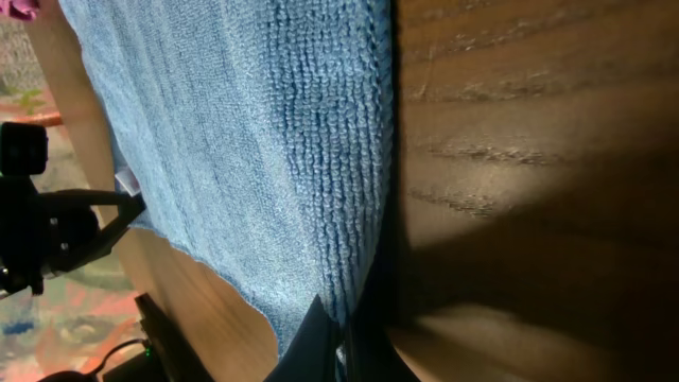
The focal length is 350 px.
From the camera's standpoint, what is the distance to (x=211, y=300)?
0.236 meters

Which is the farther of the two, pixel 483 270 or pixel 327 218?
pixel 327 218

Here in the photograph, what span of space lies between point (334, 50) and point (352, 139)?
0.018 metres

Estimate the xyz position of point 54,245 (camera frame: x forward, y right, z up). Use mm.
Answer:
(261, -216, -43)

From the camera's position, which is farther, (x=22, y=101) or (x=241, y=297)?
(x=22, y=101)

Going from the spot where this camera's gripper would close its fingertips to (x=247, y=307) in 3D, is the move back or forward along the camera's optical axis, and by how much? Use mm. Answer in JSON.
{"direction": "forward", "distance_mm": 85}

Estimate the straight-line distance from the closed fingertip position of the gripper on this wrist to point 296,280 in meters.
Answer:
0.022

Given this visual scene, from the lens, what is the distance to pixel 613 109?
0.039m

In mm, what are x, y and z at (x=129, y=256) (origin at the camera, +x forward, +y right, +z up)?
(564, -341, -110)

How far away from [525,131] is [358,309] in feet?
0.170

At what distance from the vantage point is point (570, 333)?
2.06 inches

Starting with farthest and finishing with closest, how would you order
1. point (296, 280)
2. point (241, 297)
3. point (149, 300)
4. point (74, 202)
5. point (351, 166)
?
point (149, 300), point (74, 202), point (241, 297), point (296, 280), point (351, 166)

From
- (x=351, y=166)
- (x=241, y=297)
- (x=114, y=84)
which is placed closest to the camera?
(x=351, y=166)

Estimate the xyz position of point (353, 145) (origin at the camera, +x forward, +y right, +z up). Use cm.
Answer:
(7.1, 0.4, 0.9)

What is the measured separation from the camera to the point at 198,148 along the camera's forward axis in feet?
0.476

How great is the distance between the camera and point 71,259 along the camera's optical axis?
0.875ft

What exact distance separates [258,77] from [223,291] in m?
0.155

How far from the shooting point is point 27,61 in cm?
95.0

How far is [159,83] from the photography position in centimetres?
15.6

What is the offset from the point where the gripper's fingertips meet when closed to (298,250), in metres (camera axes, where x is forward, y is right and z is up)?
(0.009, -0.011, 0.016)

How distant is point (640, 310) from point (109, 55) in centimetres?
25.5

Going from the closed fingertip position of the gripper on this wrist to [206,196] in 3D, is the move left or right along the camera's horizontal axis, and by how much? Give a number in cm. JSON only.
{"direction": "left", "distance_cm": 5.9}

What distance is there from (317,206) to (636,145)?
5.9 centimetres

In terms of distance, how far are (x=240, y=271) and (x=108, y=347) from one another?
129.9 centimetres

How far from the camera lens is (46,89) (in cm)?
97.6

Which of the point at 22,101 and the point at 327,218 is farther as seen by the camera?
the point at 22,101

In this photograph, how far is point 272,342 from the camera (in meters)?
0.170
